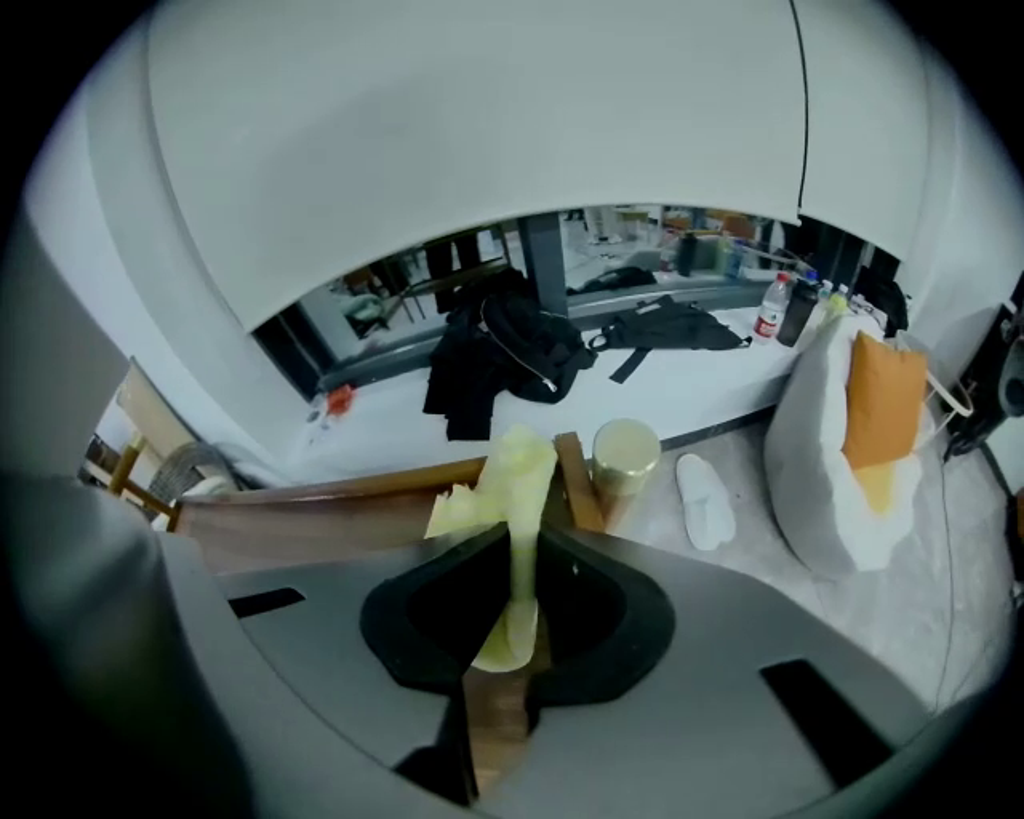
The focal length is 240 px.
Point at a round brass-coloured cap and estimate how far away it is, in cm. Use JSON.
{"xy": [623, 455], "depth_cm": 8.1}
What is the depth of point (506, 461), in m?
0.124
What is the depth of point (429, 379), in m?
0.641
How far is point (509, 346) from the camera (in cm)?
57.3
